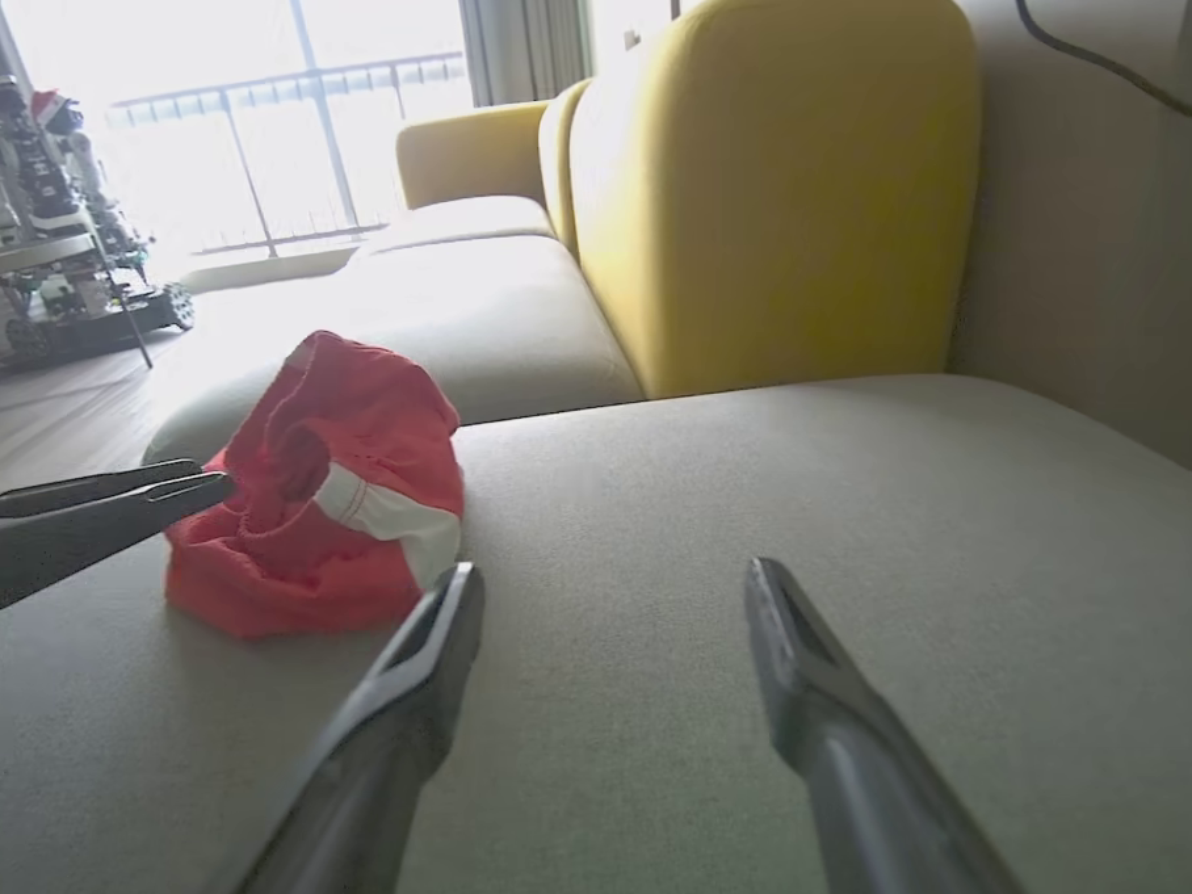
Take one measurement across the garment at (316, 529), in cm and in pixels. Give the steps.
Real size: about 15.0 cm
Edge pixels: (237, 634), (431, 381)
Size in the image = sqrt((431 - 237)^2 + (634 - 381)^2) = 319 px
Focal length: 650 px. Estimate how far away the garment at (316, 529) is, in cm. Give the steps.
Depth = focal length * real size / size in the image = 650 * 15.0 / 319 = 30.6 cm
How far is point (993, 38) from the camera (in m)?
0.52
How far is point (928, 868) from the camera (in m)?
0.06
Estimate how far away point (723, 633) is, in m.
0.27
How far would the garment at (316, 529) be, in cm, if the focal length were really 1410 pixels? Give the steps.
Depth = focal length * real size / size in the image = 1410 * 15.0 / 319 = 66.3 cm
